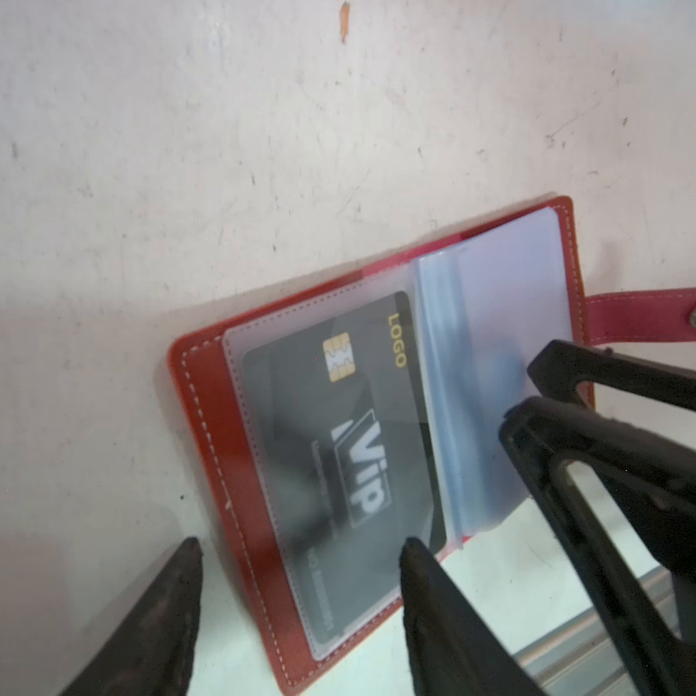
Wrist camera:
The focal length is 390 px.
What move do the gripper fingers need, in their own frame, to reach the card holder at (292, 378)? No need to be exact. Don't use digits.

Left by one millimetre, then up by thirty-six millimetres, then forward by twenty-three millimetres.

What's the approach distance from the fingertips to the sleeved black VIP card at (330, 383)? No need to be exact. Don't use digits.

Twenty-eight millimetres.

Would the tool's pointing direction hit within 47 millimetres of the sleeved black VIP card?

Yes.

